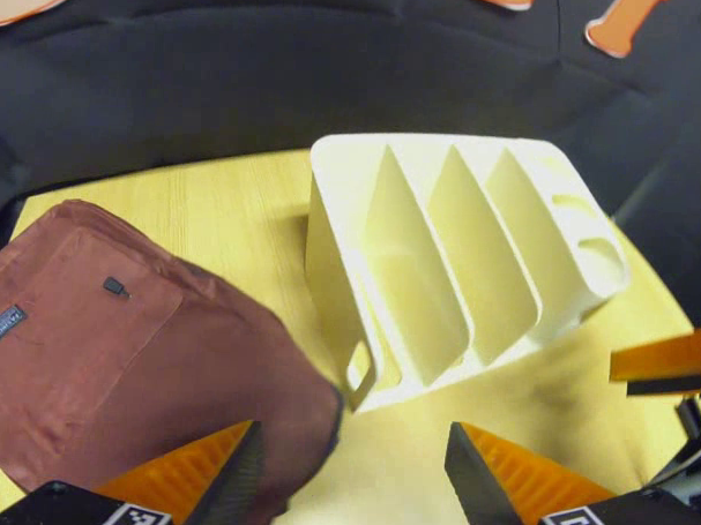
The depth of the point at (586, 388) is 0.401 m.
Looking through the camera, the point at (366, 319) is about 0.266 m away.
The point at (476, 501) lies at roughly 0.092 m from the camera.
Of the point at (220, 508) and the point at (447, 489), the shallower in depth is the point at (220, 508).
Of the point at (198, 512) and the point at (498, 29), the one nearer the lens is the point at (198, 512).
